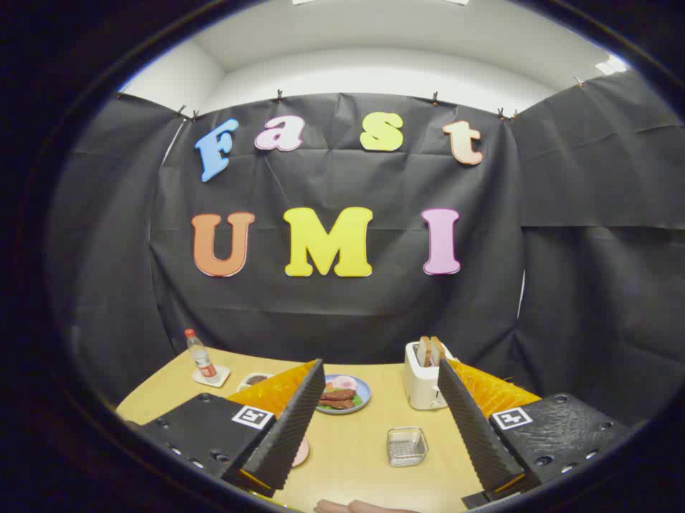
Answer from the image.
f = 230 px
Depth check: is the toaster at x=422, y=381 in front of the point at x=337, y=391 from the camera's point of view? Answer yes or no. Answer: Yes.
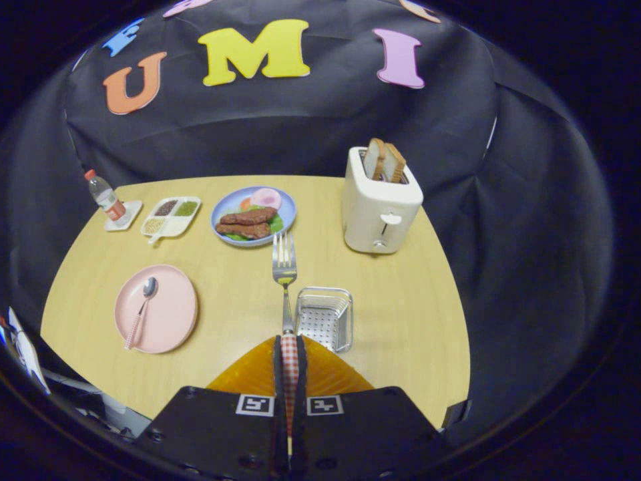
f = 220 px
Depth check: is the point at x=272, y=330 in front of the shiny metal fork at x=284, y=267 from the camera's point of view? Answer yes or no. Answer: No.
